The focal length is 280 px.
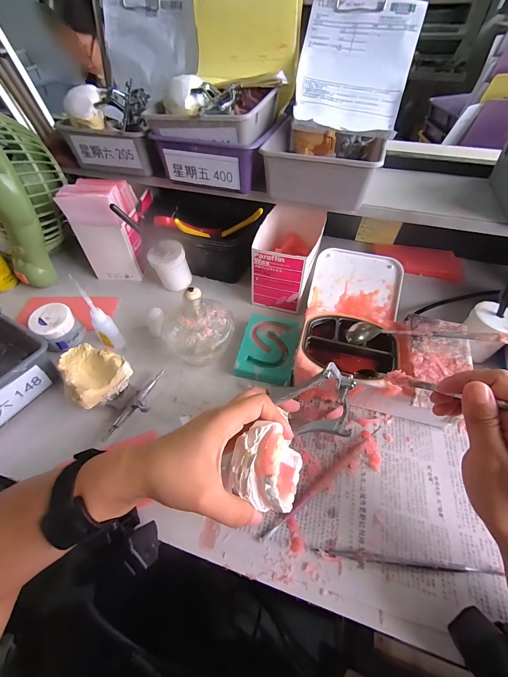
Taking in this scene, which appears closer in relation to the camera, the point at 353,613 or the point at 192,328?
the point at 353,613

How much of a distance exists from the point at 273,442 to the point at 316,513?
116mm

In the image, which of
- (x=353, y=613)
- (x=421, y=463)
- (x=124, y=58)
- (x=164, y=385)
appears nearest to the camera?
(x=353, y=613)

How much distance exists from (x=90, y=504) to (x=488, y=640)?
0.301 meters

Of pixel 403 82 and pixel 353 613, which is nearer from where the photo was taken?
pixel 353 613

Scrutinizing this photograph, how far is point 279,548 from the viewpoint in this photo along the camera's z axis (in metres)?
0.257

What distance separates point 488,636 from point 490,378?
0.582 ft

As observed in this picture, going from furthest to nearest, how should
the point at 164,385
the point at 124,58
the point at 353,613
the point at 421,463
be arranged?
the point at 124,58 > the point at 164,385 > the point at 421,463 > the point at 353,613

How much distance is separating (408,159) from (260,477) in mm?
540

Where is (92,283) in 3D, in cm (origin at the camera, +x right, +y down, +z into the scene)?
(-29.4, -9.9, 50.7)

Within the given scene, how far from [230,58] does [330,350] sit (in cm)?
48.2

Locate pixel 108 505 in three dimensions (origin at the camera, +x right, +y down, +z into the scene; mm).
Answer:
(-117, 134, 223)

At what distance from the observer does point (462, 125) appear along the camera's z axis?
59.9cm

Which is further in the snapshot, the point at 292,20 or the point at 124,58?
the point at 124,58

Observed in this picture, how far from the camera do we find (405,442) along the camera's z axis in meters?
0.321

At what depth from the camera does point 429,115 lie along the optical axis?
2.458 ft

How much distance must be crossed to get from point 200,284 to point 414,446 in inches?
15.53

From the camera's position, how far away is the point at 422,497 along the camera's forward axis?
0.285m

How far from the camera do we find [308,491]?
0.937 ft

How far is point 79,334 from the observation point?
0.397 metres

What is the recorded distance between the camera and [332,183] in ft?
1.323

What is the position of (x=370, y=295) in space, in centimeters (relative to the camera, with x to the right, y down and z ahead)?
(17.2, -6.3, 41.1)

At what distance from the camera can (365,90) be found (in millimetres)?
394
